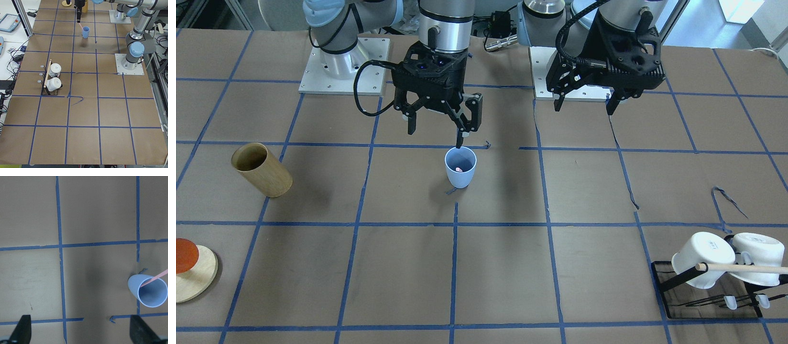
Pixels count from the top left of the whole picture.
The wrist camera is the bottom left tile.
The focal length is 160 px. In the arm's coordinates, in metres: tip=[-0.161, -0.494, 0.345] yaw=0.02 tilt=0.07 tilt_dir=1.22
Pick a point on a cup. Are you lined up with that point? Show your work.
Cup: at (150, 291)
Going straight down, the gripper lands at: (68, 273)
Offset right in the picture: about 0.237 m
Offset up in the picture: about -0.055 m
Picture right, in the arm's axes = (cos(yaw), sin(yaw)) = (cos(0.02), sin(0.02)) = (1.000, 0.020)
Picture up, in the arm's axes = (-sin(yaw), cos(yaw)) = (-0.020, 1.000)
Move = offset right * picture right + offset up * picture up = 0.237 * (1.000, 0.020) + (-0.055) * (-0.020, 1.000) = (0.238, -0.050) m
Target = tip + move = (-0.161, -0.494) + (0.238, -0.050) = (0.077, -0.544) m
Length of the move = sqrt(0.238^2 + (-0.050)^2) = 0.243 m
Lined up (within 0.02 m)? 0.243 >= 0.02, so no
